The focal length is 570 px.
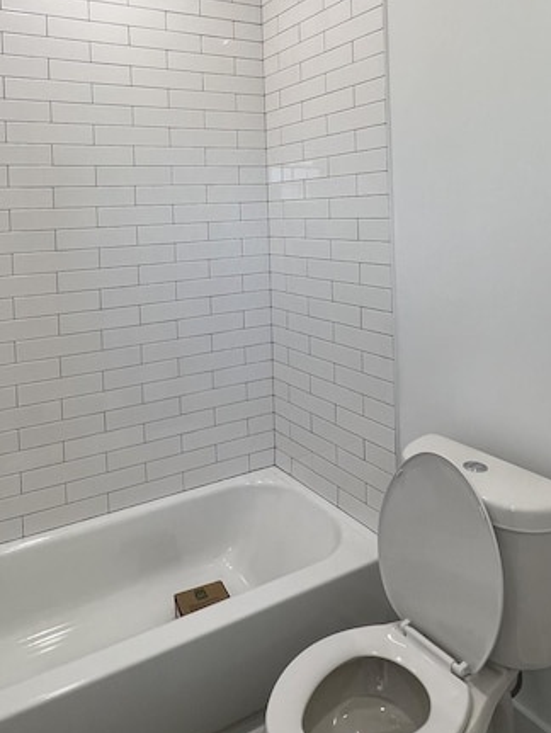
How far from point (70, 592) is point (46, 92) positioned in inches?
68.5

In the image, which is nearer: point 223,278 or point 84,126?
point 84,126

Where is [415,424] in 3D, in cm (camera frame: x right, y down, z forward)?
(42, 14, 187)

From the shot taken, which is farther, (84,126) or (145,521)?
(145,521)

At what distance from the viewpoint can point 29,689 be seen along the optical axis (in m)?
1.51

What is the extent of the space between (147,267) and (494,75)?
1.33m

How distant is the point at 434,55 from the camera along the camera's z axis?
1498 mm

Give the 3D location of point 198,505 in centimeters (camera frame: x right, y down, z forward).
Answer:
(-31, 50, 239)

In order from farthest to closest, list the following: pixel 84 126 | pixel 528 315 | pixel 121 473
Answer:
pixel 121 473
pixel 84 126
pixel 528 315

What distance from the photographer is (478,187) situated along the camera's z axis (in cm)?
150

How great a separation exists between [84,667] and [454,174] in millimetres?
1577

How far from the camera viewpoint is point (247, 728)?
6.15 ft

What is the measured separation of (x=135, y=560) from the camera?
229cm

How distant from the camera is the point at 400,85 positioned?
162 centimetres

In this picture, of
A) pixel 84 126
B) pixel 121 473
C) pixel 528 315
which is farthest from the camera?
pixel 121 473

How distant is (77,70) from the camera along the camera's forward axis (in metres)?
1.78

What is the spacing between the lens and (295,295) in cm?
226

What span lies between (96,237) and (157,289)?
31 cm

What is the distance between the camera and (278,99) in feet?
6.97

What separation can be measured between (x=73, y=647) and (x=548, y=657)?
1.43 m

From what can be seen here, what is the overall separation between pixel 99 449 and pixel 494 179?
63.1 inches

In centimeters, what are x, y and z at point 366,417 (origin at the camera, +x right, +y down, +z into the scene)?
(30, 14, 205)

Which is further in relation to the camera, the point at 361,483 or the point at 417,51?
the point at 361,483
